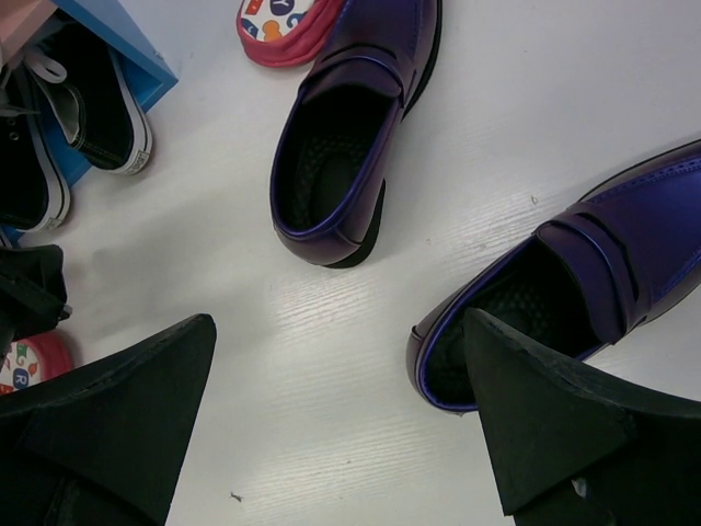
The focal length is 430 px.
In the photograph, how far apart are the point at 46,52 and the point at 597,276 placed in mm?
477

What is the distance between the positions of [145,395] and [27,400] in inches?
1.00

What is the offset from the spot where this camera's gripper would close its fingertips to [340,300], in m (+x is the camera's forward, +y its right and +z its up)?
(0.237, -0.006, -0.012)

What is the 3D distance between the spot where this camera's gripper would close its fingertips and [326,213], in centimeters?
21.5

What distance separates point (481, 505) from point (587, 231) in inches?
9.17

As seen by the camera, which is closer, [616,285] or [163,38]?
[616,285]

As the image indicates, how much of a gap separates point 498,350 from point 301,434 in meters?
0.313

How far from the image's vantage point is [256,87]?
0.423 meters

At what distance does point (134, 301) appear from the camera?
0.438 m

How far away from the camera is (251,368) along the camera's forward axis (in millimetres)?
402

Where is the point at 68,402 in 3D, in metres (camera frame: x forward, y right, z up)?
(0.075, -0.050, -0.024)

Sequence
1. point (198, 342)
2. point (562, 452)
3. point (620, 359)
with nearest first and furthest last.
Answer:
point (562, 452), point (198, 342), point (620, 359)

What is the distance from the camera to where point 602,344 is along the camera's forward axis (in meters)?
0.268

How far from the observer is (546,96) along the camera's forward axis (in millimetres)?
358

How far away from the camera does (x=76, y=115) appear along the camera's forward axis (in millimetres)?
375

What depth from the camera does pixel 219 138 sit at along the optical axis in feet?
1.407

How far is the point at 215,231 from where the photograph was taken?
422mm

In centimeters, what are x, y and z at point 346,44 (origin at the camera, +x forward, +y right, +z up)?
(32.2, -0.4, 16.6)

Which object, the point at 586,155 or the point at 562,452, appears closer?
the point at 562,452

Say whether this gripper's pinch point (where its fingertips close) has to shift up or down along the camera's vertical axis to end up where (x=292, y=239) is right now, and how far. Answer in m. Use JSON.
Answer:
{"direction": "up", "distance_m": 0.037}

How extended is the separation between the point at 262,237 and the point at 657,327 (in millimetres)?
336

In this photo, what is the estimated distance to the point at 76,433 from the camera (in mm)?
76

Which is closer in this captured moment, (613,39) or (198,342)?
(198,342)

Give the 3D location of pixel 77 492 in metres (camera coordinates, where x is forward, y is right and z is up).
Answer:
(0.076, -0.049, -0.040)

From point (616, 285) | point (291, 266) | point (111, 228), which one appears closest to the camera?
point (616, 285)

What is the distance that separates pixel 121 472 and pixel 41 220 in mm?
439

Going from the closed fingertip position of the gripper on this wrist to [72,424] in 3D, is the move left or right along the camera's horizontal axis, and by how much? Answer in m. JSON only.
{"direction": "left", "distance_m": 0.044}
